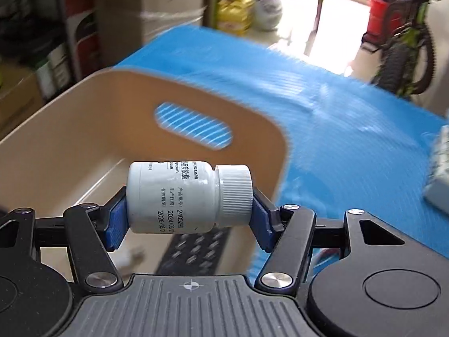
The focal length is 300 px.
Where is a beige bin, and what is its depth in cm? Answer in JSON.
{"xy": [41, 132], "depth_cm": 24.2}
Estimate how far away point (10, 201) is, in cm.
22.5
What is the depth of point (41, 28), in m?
0.968
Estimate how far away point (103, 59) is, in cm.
115.1
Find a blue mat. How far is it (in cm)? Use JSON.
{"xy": [352, 100], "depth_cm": 46.0}
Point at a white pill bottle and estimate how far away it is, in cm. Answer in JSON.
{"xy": [189, 196], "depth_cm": 11.0}
